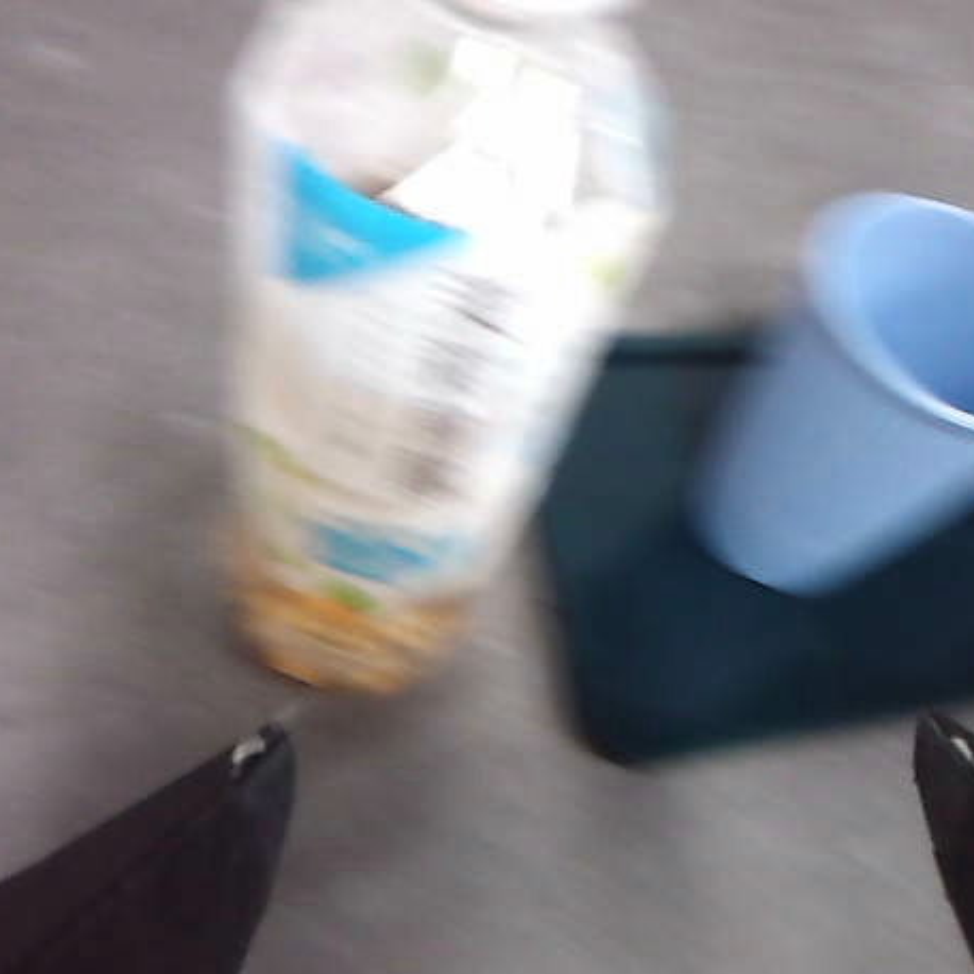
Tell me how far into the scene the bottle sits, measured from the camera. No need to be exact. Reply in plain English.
Roughly 5 inches.
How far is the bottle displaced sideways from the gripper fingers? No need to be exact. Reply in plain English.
I'd say 1 inch to the left.
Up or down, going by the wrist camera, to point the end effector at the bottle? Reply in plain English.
Needs to go up.
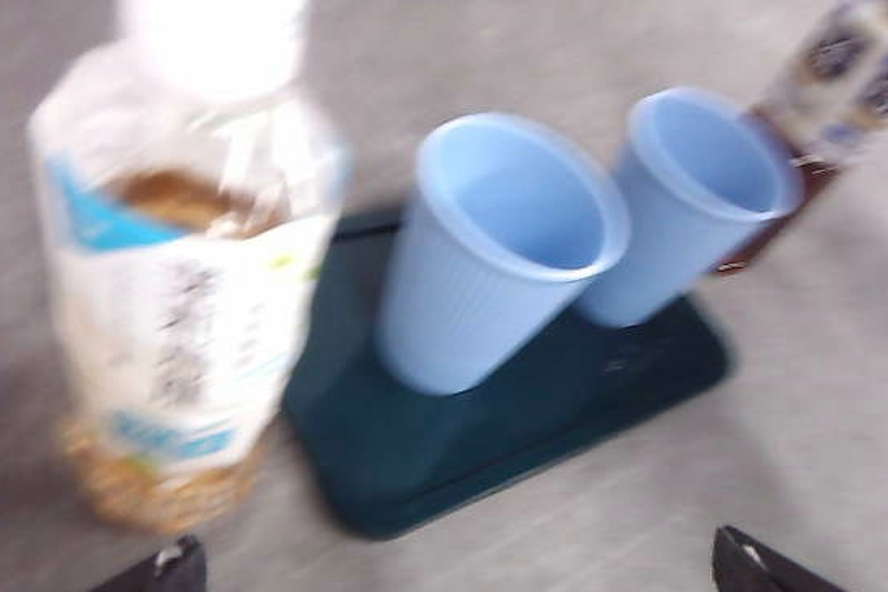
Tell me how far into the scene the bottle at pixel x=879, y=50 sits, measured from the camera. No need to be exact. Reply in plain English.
Roughly 14 inches.
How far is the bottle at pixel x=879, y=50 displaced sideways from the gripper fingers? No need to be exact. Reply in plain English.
I'd say 8 inches to the right.
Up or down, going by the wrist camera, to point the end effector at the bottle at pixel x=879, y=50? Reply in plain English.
Needs to go up.
